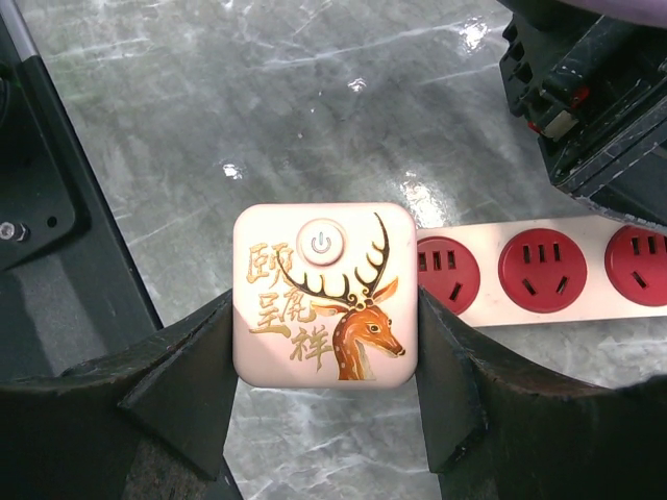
(1) Please compare the spot at (x=53, y=396) and the spot at (x=107, y=197) and say which is nearer to the camera.
Solution: The spot at (x=53, y=396)
(2) Measure how far the spot at (x=535, y=160) and the spot at (x=187, y=133) are from each other.
Solution: 7.6 inches
(3) I want to know how far the spot at (x=535, y=160) is from the camera.
Solution: 8.3 inches
(4) Depth check: is the spot at (x=521, y=149) in front of the spot at (x=570, y=123) from the camera's point of view? Write 1 for yes and 0 for no.
Solution: 0
(5) Need depth of the spot at (x=187, y=133) from the camera.
Solution: 9.3 inches
(6) Let me know the depth of the spot at (x=124, y=382).
Solution: 2.7 inches
